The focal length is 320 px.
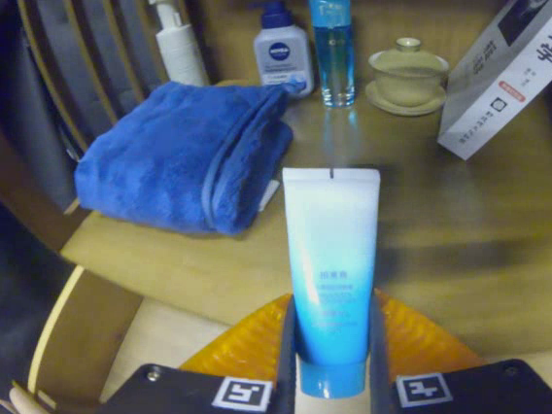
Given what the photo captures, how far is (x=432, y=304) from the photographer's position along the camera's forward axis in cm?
16.5

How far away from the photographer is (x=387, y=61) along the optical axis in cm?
25.9

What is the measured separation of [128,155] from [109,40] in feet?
0.510

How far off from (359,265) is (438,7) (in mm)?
334

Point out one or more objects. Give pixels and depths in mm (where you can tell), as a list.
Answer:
- wooden countertop (482, 251): 179 mm
- folded blue towel (186, 155): 212 mm
- clear blue bottle (334, 52)
- saucer (406, 111): 274 mm
- white pump bottle (177, 42): 297 mm
- blue-capped lotion bottle (282, 56): 302 mm

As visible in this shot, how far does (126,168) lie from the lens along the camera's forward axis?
219mm

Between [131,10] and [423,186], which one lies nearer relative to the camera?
[423,186]

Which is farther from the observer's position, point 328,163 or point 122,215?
point 328,163

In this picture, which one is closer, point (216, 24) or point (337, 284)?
point (337, 284)

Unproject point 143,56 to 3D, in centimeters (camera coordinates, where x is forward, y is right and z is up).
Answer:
(30.0, -15.9, 18.5)

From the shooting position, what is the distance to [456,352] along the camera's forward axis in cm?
8.0

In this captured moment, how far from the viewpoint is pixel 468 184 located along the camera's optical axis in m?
0.218

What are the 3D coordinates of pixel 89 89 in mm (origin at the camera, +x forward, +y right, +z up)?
(256, -191, 122)

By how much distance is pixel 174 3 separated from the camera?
10.38 inches

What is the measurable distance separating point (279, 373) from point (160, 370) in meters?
0.035

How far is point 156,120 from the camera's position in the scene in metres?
0.254

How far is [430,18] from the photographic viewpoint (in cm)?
26.4

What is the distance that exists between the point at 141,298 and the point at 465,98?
40.8 centimetres
